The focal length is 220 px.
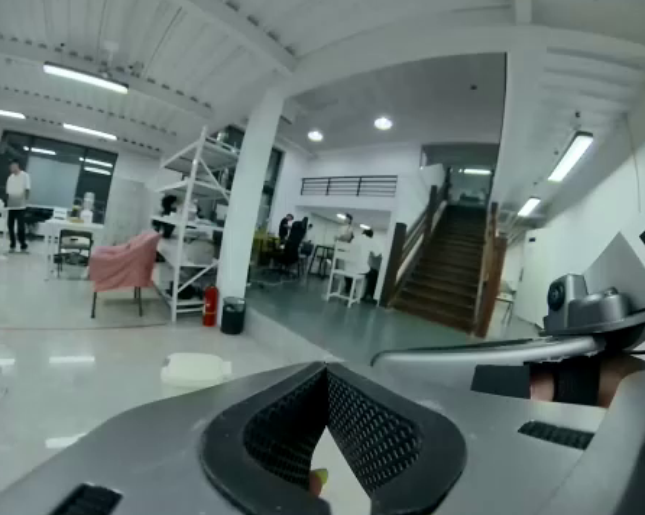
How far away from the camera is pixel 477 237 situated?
99.60 inches

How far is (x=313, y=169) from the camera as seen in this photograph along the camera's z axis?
15.841ft

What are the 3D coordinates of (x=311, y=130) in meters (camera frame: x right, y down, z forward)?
(-0.211, -2.535, 3.991)

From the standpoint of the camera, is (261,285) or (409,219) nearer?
(261,285)

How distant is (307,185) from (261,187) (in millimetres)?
3726

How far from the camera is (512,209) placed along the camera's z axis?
2279 mm

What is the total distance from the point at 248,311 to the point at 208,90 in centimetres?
179.3

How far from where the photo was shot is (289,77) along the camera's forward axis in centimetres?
111.0

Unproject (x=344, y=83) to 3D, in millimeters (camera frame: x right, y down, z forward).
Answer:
(317, -2412, 2533)

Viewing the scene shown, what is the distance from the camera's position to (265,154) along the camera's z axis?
131.9cm

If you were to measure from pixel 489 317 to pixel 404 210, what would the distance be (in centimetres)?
116.6

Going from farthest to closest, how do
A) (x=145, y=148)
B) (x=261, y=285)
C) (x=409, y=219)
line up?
(x=145, y=148) → (x=409, y=219) → (x=261, y=285)

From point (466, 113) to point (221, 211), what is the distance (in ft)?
14.589

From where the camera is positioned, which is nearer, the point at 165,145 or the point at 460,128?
the point at 165,145

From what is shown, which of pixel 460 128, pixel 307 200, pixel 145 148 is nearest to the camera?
pixel 145 148

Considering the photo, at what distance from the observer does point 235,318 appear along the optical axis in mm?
1246

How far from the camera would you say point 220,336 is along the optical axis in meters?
1.192

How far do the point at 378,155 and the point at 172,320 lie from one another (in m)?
4.337

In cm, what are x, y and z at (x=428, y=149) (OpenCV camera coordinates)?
(200.2, -202.6, 362.8)

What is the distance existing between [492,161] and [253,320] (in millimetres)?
4432

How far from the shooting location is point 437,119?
2.846 metres

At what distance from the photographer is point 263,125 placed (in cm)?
126.7

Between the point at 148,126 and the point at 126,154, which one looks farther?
the point at 126,154
